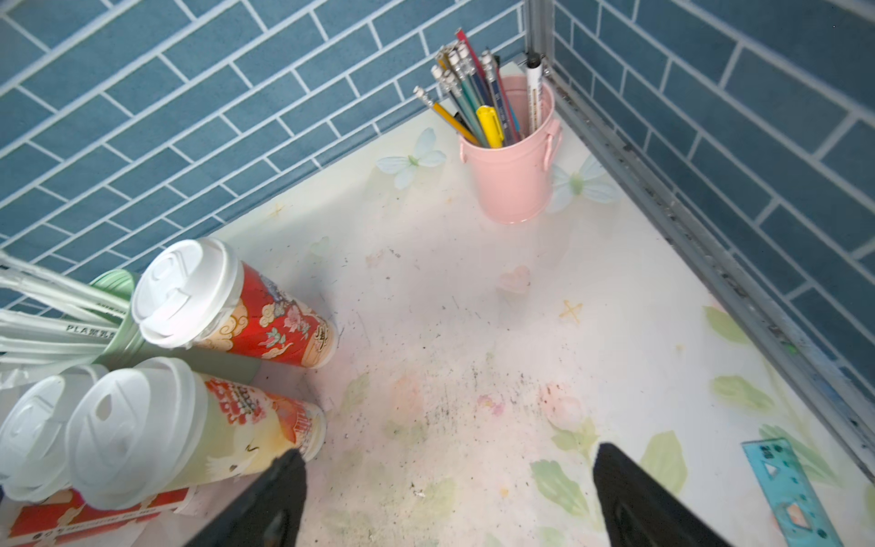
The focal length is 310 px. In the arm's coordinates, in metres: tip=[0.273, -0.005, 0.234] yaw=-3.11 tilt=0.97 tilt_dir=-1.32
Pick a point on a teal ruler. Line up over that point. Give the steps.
Teal ruler: pixel (790, 492)
Where the gripper would land: (518, 456)
Gap right in the image ~ 0.199 m
Gap up in the image ~ -0.021 m
Image right, in the arm's axes = (cos(yaw), sin(yaw)) = (cos(-3.11), sin(-3.11)) = (-1.000, -0.032)
Image up, in the arm's axes = (-sin(yaw), cos(yaw)) = (0.032, -1.000)
Move = gap right * image right + gap up * image up = 0.199 * (-1.000, -0.032) + (-0.021) * (0.032, -1.000) = (-0.200, 0.015) m
New position = tip + move = (0.273, -0.005) + (-0.200, 0.015) = (0.073, 0.010) m
Length of the move = sqrt((-0.200)**2 + 0.015**2) = 0.201 m
Already lined up (within 0.02 m)? 0.201 >= 0.02, so no
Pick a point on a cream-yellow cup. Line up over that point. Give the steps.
Cream-yellow cup: pixel (188, 427)
Where the gripper would land: (518, 456)
Gap right in the image ~ -0.197 m
Gap up in the image ~ 0.013 m
Image right, in the arm's axes = (cos(yaw), sin(yaw)) = (cos(-3.11), sin(-3.11)) = (-1.000, -0.032)
Image up, in the arm's axes = (-sin(yaw), cos(yaw)) = (0.032, -1.000)
Move = gap right * image right + gap up * image up = -0.197 * (-1.000, -0.032) + 0.013 * (0.032, -1.000) = (0.197, -0.007) m
New position = tip + move = (0.273, -0.005) + (0.197, -0.007) = (0.470, -0.012) m
Length of the move = sqrt(0.197**2 + (-0.007)**2) = 0.197 m
Already lined up (within 0.02 m)? 0.197 >= 0.02, so no
